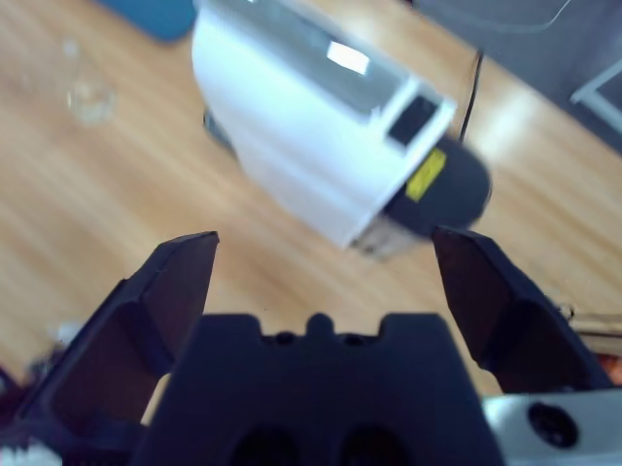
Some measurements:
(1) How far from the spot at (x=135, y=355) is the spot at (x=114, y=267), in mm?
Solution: 360 mm
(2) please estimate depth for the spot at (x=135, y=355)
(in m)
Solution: 0.079 m
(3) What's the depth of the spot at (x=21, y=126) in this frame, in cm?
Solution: 39.3 cm
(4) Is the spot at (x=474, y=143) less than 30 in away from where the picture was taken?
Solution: yes
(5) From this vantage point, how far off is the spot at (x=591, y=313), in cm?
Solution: 41.3 cm
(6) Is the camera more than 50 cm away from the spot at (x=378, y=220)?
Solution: no
